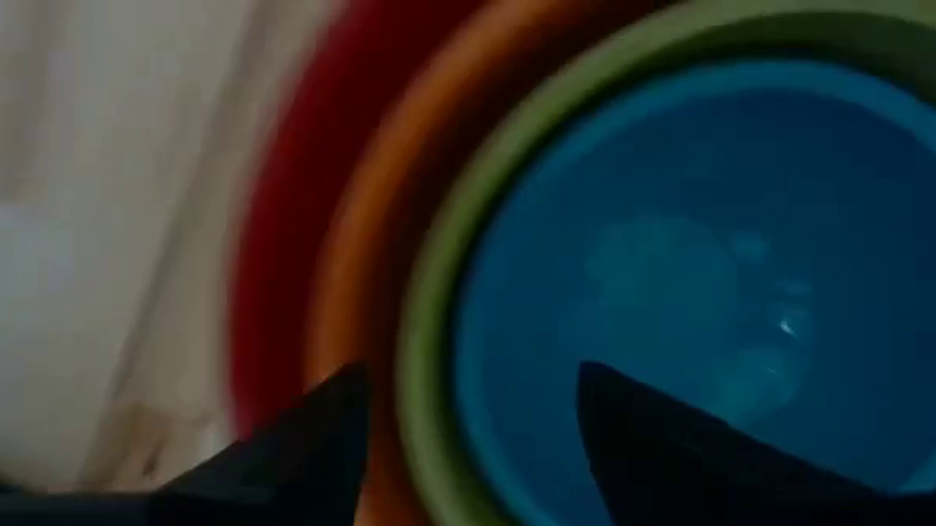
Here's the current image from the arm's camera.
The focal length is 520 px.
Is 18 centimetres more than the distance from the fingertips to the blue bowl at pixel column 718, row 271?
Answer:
Yes
